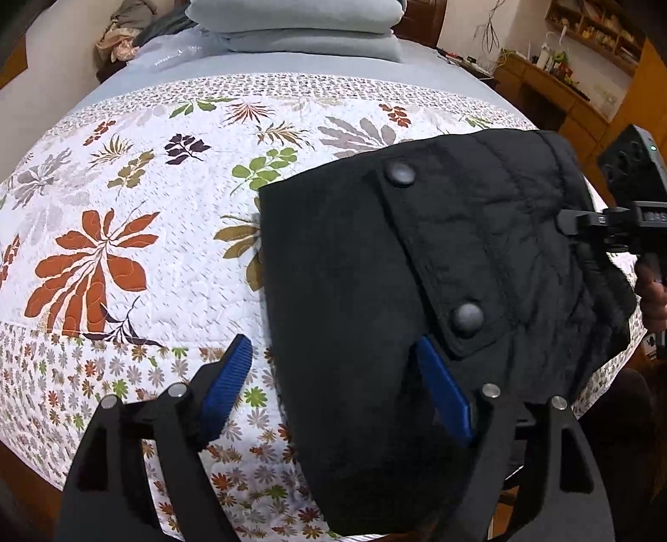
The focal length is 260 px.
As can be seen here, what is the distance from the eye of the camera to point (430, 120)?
1.435 ft

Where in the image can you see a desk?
(552,87)

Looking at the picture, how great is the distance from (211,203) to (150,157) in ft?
0.516

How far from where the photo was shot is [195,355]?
0.496 ft

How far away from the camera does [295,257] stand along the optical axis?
15.9cm

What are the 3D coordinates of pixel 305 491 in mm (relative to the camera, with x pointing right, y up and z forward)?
(-18, -138, 120)

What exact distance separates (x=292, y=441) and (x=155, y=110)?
0.567 metres

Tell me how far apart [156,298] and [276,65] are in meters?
0.701

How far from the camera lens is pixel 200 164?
266 millimetres

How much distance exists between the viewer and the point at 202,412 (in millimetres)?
61

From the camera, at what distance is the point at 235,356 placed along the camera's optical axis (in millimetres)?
98

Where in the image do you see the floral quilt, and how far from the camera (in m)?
(161, 247), 0.192 m

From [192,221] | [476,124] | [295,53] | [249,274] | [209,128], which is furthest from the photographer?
[295,53]

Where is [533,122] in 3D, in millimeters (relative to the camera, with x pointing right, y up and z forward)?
(1730, 1288, 1491)

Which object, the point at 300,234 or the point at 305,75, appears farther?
the point at 305,75

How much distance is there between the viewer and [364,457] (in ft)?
0.338

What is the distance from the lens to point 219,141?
0.986 ft

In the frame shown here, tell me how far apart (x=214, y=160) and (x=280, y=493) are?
1.093ft

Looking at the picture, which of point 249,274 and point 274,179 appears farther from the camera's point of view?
point 274,179
